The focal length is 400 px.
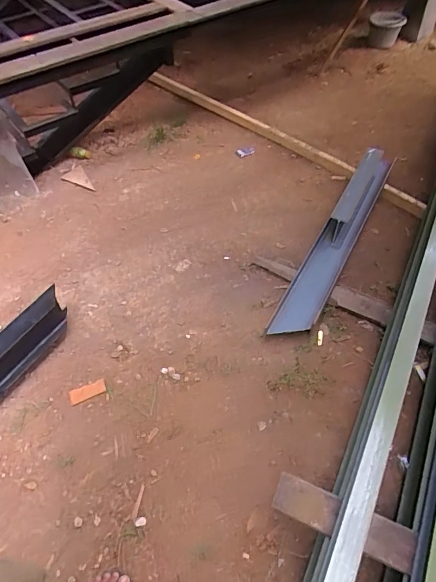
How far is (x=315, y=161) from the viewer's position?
8.312ft

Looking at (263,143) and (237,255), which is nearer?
(237,255)

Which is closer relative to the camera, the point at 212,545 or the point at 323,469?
the point at 212,545

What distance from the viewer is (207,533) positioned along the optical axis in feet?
3.70

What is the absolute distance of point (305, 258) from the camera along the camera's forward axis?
1.71 m

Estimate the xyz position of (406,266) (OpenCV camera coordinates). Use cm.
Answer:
(83.8, -10.9, 178.8)

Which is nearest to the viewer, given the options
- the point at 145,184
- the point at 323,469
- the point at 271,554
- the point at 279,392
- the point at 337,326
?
the point at 271,554

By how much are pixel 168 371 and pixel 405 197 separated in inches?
64.05

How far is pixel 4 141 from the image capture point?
1.86 meters

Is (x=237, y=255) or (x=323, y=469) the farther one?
(x=237, y=255)

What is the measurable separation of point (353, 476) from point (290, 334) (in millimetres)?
618

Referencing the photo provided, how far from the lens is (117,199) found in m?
2.08

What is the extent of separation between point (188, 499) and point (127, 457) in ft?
0.75

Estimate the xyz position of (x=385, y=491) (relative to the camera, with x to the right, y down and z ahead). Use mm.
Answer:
(492, 587, 1177)

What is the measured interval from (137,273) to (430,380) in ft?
3.99

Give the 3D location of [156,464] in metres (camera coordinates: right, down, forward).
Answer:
(-0.190, 0.540, 1.246)

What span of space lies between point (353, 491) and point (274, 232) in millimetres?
1297

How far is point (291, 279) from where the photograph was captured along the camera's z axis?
173.9 cm

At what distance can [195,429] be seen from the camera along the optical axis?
4.319ft

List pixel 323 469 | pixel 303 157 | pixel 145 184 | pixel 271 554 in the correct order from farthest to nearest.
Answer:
pixel 303 157
pixel 145 184
pixel 323 469
pixel 271 554

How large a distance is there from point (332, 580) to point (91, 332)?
1.13 metres

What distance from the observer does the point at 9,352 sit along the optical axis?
1.33 m

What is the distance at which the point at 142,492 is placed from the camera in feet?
3.92
